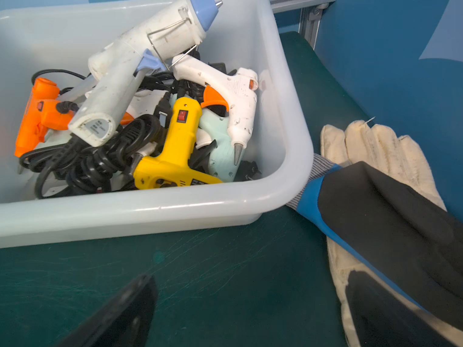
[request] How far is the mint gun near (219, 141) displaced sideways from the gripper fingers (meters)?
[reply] left by 0.040 meters
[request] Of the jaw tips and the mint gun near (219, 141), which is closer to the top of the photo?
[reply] the mint gun near (219, 141)
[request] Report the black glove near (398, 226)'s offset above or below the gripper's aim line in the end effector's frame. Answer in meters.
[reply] down by 0.047 meters
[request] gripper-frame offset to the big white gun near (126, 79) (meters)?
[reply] left by 0.123 meters, up by 0.077 meters, forward by 0.153 meters
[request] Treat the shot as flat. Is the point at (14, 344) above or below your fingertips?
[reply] below
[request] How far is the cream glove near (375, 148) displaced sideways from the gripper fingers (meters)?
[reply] right by 0.170 meters
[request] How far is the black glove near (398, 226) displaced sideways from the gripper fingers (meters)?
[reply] right by 0.146 meters
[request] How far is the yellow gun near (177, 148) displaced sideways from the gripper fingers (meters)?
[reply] left by 0.082 meters
